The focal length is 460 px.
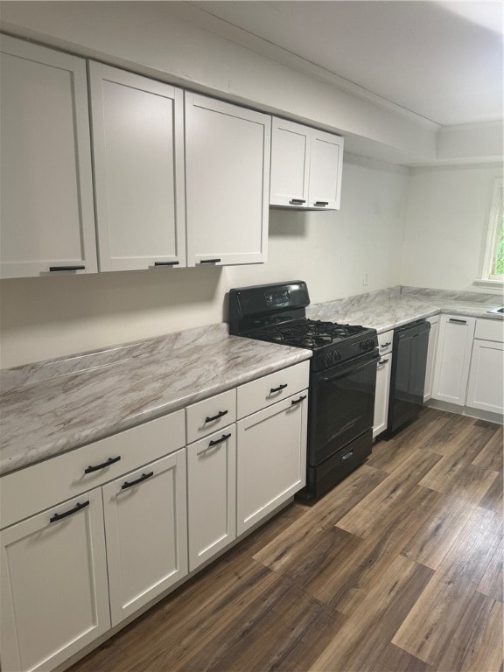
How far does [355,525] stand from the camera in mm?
2570

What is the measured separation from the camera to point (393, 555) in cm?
234

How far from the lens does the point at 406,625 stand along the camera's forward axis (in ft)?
6.31

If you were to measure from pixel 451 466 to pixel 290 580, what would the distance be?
165 cm

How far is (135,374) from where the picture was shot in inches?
82.5

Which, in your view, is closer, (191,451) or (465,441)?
(191,451)

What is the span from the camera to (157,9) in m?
1.79

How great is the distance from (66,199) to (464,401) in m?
3.59

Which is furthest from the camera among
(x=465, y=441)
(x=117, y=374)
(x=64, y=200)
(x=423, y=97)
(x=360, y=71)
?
(x=465, y=441)

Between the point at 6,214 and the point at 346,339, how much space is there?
1.91 metres

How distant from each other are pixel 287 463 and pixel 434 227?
3.15m

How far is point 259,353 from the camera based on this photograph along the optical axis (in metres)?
2.46

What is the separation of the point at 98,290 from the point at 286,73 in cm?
148

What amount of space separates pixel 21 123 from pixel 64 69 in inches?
10.4

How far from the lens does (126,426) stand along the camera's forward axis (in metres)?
1.64

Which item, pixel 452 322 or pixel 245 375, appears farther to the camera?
pixel 452 322

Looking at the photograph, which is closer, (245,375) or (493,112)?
(245,375)

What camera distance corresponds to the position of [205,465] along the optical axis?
1.99 meters

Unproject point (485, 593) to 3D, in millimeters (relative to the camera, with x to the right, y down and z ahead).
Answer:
(1059, 1171, 2104)

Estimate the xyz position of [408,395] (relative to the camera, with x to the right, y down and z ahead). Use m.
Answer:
(1.25, 0.48, 3.71)

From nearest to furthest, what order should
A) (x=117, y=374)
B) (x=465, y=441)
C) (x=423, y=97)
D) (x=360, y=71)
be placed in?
(x=117, y=374) < (x=360, y=71) < (x=423, y=97) < (x=465, y=441)

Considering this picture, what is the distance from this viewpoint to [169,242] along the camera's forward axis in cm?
208

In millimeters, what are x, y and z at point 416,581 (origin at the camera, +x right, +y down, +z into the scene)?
(768, 1149, 2168)
